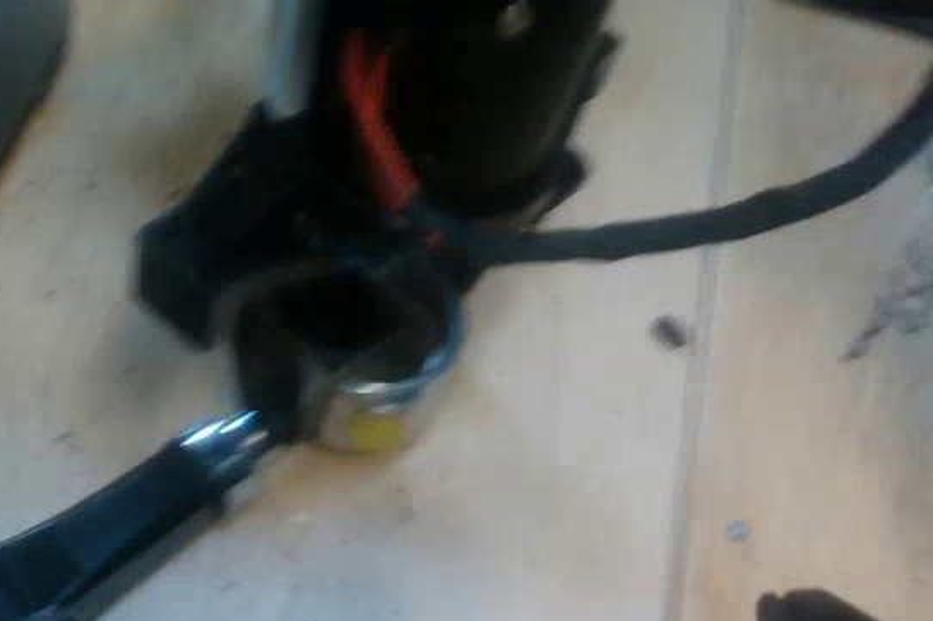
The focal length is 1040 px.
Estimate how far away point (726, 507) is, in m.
0.323
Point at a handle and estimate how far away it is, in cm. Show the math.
Location: (60, 560)
Opposite edges: (96, 493), (134, 558)
Size in the image = √((134 - 96)² + (558 - 493)²) = 75 px
Actual size ≈ 2.1 cm
Distance = focal length × actual size / size in the image = 1040 × 2.1 / 75 = 29.1 cm
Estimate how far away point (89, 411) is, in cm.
31.2
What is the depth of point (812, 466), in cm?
33.3
